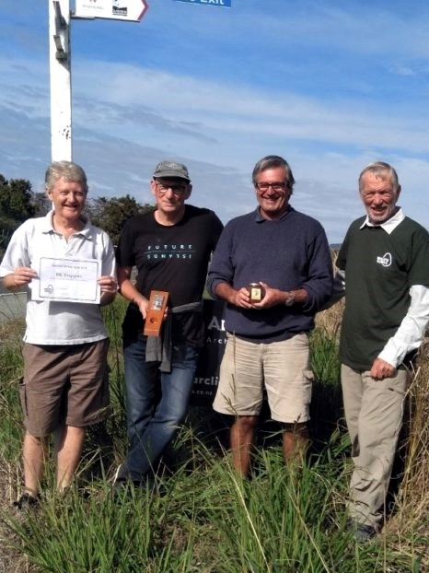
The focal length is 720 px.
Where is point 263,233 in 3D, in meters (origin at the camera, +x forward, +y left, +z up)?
(3.79, -0.26, 0.27)

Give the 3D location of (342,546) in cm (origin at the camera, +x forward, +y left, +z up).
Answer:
(283, -51, -104)

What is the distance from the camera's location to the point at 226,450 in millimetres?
4085

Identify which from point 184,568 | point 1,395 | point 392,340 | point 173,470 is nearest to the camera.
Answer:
point 184,568

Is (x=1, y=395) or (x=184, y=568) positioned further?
(x=1, y=395)

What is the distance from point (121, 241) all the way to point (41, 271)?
540 millimetres

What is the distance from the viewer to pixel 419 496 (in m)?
3.48

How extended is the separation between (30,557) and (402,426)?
189 cm

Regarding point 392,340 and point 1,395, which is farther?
point 1,395

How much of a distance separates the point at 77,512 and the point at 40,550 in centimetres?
21

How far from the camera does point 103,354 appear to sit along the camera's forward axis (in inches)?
149

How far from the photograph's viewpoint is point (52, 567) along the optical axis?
283 cm

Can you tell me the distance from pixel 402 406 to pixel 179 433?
1.40 metres

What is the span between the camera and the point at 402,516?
11.1 feet

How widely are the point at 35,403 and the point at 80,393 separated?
229 millimetres

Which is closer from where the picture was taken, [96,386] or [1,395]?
[96,386]

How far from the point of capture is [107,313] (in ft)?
23.3

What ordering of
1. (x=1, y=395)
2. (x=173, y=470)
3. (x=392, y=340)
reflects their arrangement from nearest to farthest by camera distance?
(x=392, y=340), (x=173, y=470), (x=1, y=395)

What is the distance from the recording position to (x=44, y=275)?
3.60 metres

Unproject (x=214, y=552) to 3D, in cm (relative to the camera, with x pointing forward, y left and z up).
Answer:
(302, 0, -113)

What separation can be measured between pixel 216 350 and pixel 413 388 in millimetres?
1127

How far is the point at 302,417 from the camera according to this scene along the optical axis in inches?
145

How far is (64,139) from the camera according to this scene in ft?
15.3
